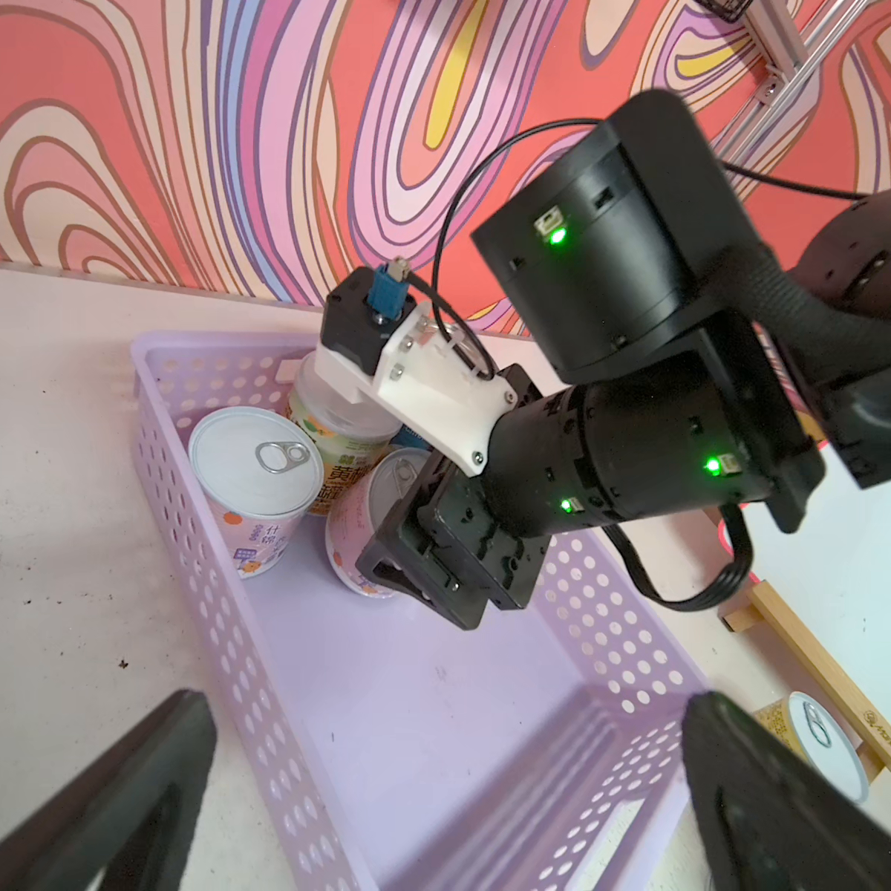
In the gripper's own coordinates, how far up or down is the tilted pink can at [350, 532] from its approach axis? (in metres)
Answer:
The gripper's vertical error to the tilted pink can at [350, 532], expressed in its own frame, is 0.096 metres down.
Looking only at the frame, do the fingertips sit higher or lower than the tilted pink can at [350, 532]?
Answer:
In the frame, the fingertips appear lower than the tilted pink can at [350, 532].
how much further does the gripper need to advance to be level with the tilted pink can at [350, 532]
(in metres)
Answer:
The axial distance from the jaws to the tilted pink can at [350, 532] is 0.183 metres.
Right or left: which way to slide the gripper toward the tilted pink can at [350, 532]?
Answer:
Relative to the gripper, the tilted pink can at [350, 532] is on the left.
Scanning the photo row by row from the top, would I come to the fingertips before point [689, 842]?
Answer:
Yes.
